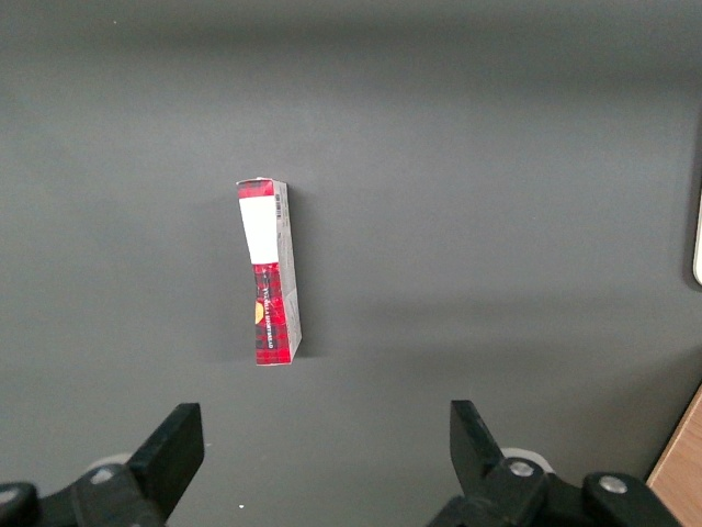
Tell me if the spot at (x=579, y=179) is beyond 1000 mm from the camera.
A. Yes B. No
B
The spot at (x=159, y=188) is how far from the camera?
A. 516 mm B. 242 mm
A
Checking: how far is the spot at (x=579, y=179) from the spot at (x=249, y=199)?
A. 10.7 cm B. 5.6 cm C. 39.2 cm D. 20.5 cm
C
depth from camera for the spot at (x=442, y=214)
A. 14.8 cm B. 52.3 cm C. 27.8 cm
B
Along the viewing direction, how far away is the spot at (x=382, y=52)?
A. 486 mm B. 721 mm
A
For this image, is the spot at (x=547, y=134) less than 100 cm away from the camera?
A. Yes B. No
A
